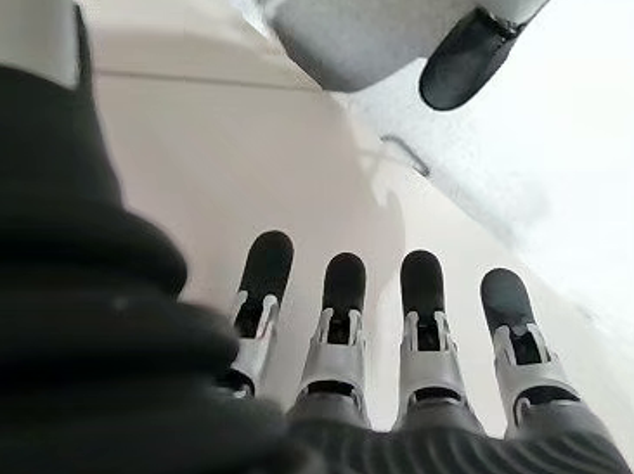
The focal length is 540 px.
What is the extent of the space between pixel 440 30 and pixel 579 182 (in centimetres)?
22.0

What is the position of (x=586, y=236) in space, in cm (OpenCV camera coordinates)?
(28.7, -0.1, 56.6)

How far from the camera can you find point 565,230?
569mm

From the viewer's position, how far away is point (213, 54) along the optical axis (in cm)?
33.4

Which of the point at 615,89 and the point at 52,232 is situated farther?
the point at 615,89

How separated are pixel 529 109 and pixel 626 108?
9.6cm

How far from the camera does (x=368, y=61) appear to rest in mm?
577

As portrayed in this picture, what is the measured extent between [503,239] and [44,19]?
569mm

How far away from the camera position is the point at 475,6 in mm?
540

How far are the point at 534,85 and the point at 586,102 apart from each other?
0.056 meters

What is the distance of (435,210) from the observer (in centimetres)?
42.7

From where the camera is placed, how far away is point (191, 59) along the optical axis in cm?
29.2

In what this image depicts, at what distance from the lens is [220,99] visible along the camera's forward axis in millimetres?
277

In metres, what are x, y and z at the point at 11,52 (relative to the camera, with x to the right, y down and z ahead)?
(-0.033, -0.021, 0.062)

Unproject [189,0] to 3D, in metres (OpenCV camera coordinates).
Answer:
(-0.093, -0.174, 0.395)

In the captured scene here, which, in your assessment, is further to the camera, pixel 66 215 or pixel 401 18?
pixel 401 18

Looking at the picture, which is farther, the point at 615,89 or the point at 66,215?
the point at 615,89

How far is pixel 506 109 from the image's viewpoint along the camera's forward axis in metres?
0.557

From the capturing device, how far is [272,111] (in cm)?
33.0

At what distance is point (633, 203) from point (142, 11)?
0.502m

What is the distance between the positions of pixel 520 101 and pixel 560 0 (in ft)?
0.357
